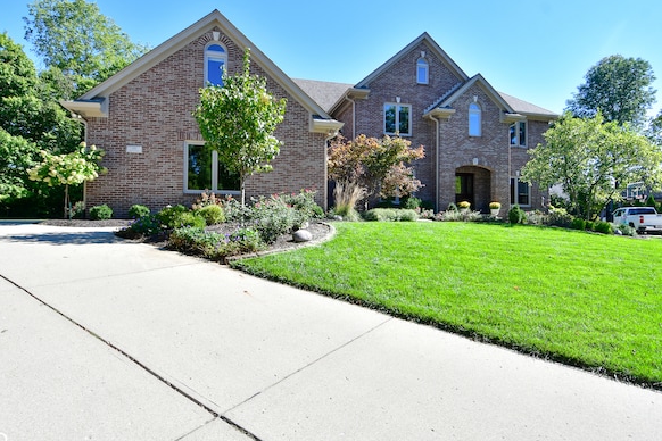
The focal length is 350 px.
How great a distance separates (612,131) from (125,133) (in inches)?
752

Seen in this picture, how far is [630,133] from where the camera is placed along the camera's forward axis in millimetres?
14276

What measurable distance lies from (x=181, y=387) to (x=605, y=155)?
1790 cm

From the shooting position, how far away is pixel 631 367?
2748 mm

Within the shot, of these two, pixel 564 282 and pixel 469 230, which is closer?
pixel 564 282

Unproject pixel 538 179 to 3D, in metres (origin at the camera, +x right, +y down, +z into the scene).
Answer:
(9.44, -1.90, 16.01)

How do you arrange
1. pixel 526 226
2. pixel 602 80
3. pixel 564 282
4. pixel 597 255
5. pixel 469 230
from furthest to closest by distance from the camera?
pixel 602 80 → pixel 526 226 → pixel 469 230 → pixel 597 255 → pixel 564 282

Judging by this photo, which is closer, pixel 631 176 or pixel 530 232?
pixel 530 232

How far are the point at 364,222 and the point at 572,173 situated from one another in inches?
385

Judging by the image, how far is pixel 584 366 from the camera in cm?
282

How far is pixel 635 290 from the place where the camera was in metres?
4.89

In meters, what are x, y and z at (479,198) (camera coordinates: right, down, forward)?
(8.34, -1.25, 19.76)

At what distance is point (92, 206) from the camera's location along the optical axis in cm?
1107

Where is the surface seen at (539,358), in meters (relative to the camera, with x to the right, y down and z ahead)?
(1.75, 1.16, 2.95)

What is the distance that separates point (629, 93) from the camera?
36.6 m

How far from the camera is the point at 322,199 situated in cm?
1325

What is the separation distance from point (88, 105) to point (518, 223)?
1606 cm

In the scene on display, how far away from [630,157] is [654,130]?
3185cm

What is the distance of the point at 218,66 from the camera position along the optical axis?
12.3 m

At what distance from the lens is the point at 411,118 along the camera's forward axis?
729 inches

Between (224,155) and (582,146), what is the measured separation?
1453 cm

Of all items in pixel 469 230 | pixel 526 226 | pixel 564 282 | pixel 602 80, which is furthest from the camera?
pixel 602 80

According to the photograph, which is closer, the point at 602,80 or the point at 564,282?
the point at 564,282
